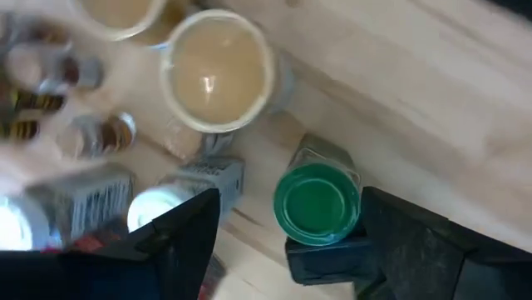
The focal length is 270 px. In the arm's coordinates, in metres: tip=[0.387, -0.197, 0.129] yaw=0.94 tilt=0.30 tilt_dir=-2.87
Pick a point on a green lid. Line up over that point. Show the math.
Green lid: at (317, 198)
Going straight down, the gripper lands at: (301, 181)
Gap right in the image ≈ 0.008 m
Gap up in the image ≈ -0.009 m
Image right, in the arm's axes = (cos(yaw), sin(yaw)) = (cos(0.94), sin(0.94)) = (0.590, 0.808)
Image up, in the arm's axes = (-sin(yaw), cos(yaw)) = (-0.808, 0.590)
Move = gap right × image right + gap up × image up = 0.008 × (0.590, 0.808) + (-0.009) × (-0.808, 0.590) = (0.012, 0.001) m
Goal = tip + move = (0.387, -0.197) + (0.012, 0.001) = (0.399, -0.196) m
Distance to move = √(0.012² + 0.001²) = 0.012 m
Lined up before the move (within 0.02 m)? 0.012 < 0.02, so yes
